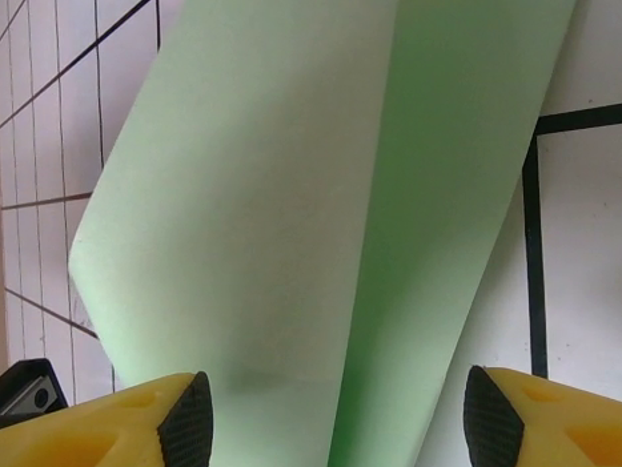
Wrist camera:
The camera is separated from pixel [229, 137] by 0.09 metres.
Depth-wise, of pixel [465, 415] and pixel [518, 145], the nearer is pixel [465, 415].
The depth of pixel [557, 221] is 0.11 metres.
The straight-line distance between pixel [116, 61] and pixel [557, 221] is 0.29 metres.
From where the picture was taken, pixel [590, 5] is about 0.10 metres away.
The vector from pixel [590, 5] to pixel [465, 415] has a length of 0.09 metres.
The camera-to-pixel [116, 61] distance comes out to 0.32 metres.
